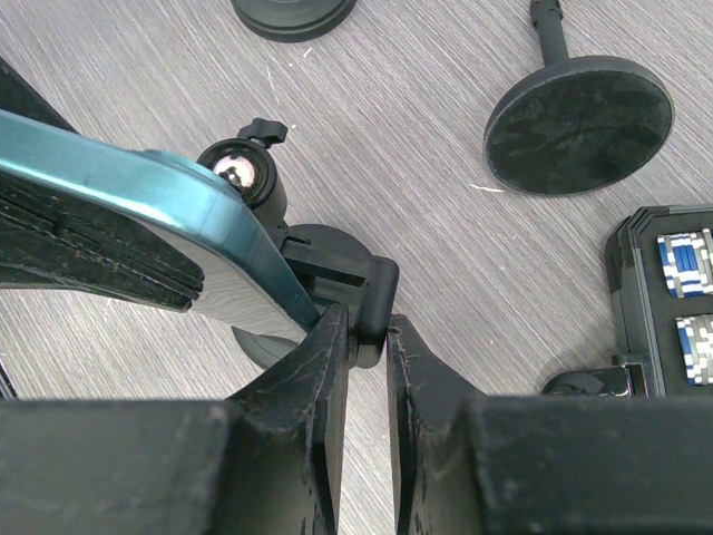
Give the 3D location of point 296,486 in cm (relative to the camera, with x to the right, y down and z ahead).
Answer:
(-0.7, 2.5, 5.6)

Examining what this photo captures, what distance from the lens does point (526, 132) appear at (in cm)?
29.9

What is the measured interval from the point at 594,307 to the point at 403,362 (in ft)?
0.927

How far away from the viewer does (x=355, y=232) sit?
365mm

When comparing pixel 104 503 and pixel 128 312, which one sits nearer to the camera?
pixel 104 503

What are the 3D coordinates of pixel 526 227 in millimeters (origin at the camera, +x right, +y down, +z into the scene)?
(126, -29, 351)

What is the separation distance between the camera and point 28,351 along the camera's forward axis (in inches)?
14.70

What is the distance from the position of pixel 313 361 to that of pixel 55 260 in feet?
0.181

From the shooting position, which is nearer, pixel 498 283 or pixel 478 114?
pixel 498 283

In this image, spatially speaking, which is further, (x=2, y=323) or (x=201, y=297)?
(x=2, y=323)

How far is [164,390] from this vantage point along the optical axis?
1.166 ft

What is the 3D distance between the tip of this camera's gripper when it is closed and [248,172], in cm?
6.3

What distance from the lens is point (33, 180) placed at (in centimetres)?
6.5

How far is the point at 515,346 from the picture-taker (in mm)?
334

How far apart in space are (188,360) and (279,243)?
0.840ft

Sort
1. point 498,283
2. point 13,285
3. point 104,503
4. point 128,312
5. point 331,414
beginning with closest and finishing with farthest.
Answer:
point 104,503 → point 331,414 → point 13,285 → point 498,283 → point 128,312

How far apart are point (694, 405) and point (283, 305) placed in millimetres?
81

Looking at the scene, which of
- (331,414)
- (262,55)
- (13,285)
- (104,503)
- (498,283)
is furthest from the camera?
(262,55)

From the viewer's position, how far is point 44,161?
65 millimetres

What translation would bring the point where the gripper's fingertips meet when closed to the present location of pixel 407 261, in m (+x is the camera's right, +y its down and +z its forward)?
(0.034, -0.022, 0.207)

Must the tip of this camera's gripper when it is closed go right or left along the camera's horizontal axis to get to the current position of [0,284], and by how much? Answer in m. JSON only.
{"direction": "left", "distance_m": 0.089}

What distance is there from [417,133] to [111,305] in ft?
0.885

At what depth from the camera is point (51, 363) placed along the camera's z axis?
0.369 m

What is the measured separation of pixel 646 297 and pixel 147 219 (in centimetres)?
29.9

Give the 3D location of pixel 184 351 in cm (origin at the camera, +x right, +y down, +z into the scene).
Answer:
(-12.6, 6.2, 36.0)

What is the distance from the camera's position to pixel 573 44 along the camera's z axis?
1.239 ft

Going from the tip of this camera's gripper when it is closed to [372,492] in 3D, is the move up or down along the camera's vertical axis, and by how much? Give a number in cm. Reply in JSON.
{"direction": "down", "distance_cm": 13.5}
